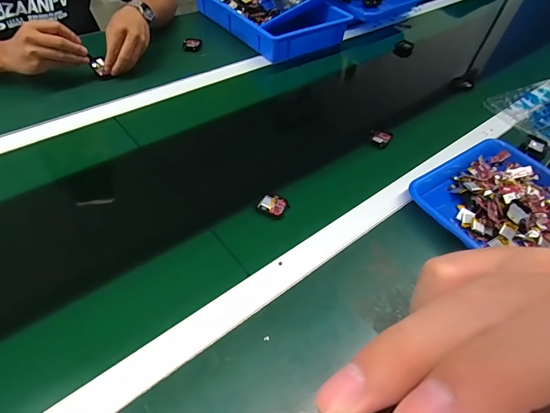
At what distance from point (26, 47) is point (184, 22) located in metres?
0.408

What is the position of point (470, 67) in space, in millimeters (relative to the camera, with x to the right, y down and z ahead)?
(861, -613, 1538)

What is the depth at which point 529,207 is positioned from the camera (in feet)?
1.713

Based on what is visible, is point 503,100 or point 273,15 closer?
point 503,100

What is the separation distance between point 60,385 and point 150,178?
1.934ft

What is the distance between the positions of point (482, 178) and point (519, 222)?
0.092 metres

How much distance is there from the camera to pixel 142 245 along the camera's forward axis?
3.301ft

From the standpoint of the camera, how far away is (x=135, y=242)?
1.002 meters

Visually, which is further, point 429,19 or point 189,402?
point 429,19

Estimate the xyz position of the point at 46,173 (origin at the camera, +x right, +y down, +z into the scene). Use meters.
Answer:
(-0.597, -0.085, 0.911)

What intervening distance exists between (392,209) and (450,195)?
0.352ft

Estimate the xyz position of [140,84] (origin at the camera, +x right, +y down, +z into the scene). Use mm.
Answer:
(-268, -243, 694)

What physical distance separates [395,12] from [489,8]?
0.720 meters

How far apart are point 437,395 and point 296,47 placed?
79.7cm

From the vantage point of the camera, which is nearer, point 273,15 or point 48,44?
point 48,44

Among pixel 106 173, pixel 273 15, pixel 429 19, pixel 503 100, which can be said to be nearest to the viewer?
pixel 503 100

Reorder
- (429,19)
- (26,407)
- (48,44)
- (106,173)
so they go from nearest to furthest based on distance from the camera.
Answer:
(26,407), (48,44), (106,173), (429,19)

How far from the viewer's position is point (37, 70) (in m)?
0.623

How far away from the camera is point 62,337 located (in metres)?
0.414

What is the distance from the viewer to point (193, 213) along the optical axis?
917 millimetres

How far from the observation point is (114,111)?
2.096 feet

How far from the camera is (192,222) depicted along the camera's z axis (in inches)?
36.24

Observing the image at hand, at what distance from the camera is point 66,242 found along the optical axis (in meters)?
0.916
